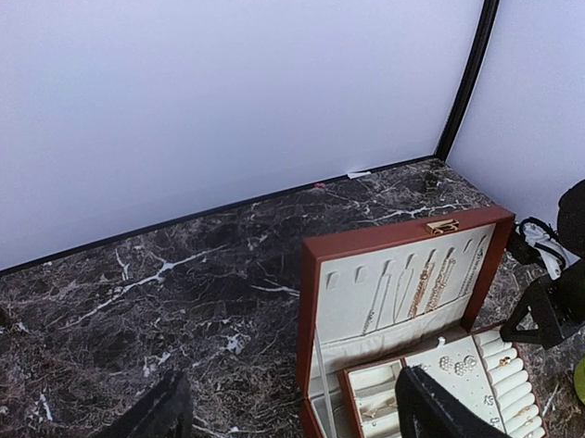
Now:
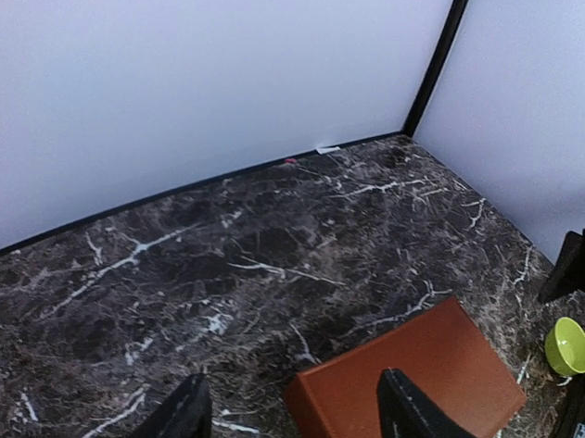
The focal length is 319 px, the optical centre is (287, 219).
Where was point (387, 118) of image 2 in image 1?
[420, 141]
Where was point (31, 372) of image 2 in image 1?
[51, 375]
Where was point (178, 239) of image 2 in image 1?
[203, 260]
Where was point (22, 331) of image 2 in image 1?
[47, 337]
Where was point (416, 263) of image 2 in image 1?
hidden
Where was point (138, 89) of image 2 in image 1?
[166, 114]
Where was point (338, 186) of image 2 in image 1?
[367, 211]
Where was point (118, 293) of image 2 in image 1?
[141, 308]
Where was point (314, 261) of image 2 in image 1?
hidden
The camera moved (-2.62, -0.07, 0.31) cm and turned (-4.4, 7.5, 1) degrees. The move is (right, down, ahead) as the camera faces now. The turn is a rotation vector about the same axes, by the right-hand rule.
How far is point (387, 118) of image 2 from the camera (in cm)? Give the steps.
In image 1: (420, 141)
Lens distortion: too large to triangulate
Depth by eye ≈ 81.7 cm
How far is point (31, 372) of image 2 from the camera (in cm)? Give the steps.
In image 1: (51, 375)
Lens distortion: too large to triangulate
Depth by eye ≈ 26.5 cm
